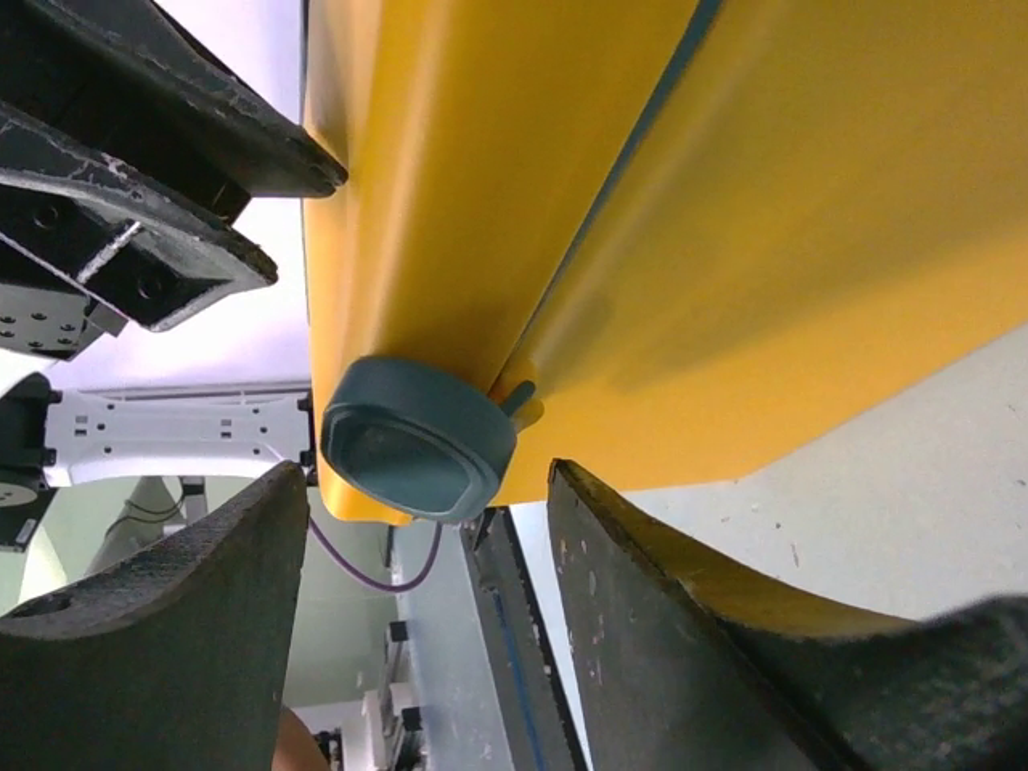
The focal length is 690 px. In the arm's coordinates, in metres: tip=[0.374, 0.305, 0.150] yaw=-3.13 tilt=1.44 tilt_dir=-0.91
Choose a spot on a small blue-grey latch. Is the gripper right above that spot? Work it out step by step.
Small blue-grey latch: pixel (416, 434)
Spot straight below the gripper: (933, 457)
Error right in the image ≈ 0.035 m, ignoring height (the point only appears left of the landing spot because of the viewpoint)
Error up in the image ≈ 0.009 m
Image right, in the arm's axes = (cos(yaw), sin(yaw)) = (cos(-3.13), sin(-3.13)) = (-1.000, -0.012)
Image up, in the arm's axes = (-sin(yaw), cos(yaw)) = (0.012, -1.000)
Move = error right × image right + error up × image up = 0.035 × (-1.000, -0.012) + 0.009 × (0.012, -1.000) = (-0.035, -0.009) m
Target = tip + move = (0.374, 0.305) + (-0.035, -0.009) = (0.339, 0.296) m
Length of the move = √((-0.035)² + (-0.009)²) = 0.036 m
Lined up (within 0.02 m)? 0.036 ≥ 0.02, so no
